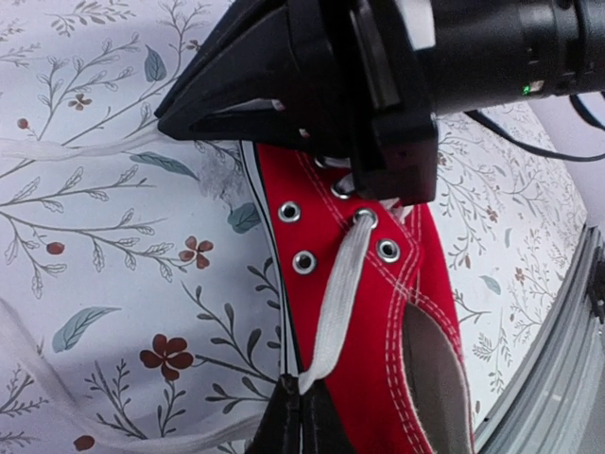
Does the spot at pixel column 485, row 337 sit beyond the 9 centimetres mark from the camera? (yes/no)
yes
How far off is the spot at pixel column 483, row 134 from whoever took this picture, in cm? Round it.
32 centimetres
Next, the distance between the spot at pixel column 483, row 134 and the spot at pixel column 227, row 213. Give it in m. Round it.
0.32 metres
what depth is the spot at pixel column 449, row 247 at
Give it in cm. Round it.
21 centimetres
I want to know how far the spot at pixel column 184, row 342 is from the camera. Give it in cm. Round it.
12 centimetres
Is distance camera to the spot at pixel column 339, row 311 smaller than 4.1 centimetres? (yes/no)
no
